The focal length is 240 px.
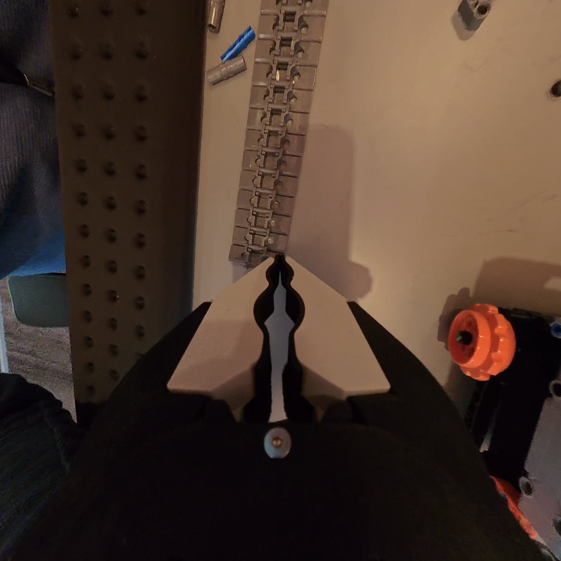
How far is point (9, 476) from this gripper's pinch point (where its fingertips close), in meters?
0.247

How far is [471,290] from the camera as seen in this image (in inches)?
5.62

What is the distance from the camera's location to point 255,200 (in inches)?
6.15

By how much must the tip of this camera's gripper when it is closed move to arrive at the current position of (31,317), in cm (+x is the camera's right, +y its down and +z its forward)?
(-44.4, 8.0, 26.6)

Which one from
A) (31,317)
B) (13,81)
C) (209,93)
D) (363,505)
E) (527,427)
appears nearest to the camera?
(363,505)

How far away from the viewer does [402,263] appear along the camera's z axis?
148 mm

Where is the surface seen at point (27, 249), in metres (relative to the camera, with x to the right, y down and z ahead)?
(-0.255, -0.031, 0.237)

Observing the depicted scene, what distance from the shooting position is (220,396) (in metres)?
0.063

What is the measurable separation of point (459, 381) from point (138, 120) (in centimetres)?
26.0

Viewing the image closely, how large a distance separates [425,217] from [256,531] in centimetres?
15.8

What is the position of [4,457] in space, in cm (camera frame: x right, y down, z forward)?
(-20.4, 13.1, 17.4)

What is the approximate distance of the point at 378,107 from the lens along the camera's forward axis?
0.136m

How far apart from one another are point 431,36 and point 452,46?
12mm

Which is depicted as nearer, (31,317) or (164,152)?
(164,152)

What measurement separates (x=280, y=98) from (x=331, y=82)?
31mm

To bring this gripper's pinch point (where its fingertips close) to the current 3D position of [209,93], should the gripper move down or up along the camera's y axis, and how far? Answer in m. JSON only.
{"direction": "up", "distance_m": 0.106}

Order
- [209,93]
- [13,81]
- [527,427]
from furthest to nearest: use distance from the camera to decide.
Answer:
[13,81] → [209,93] → [527,427]

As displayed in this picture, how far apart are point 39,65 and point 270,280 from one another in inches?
10.29

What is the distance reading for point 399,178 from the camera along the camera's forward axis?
140mm

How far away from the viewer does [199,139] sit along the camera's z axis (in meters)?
0.156

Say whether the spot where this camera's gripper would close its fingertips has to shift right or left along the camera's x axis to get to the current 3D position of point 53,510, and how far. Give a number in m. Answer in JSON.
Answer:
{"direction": "left", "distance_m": 0.042}

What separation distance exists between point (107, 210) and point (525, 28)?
0.255 m

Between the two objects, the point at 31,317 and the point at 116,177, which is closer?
the point at 116,177

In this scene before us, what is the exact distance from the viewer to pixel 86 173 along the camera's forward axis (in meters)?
0.156

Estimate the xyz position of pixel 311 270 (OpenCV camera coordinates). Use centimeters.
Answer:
(2.1, -0.7, 16.0)

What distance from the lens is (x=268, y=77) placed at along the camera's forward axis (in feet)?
0.477

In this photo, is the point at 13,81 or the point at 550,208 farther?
the point at 13,81
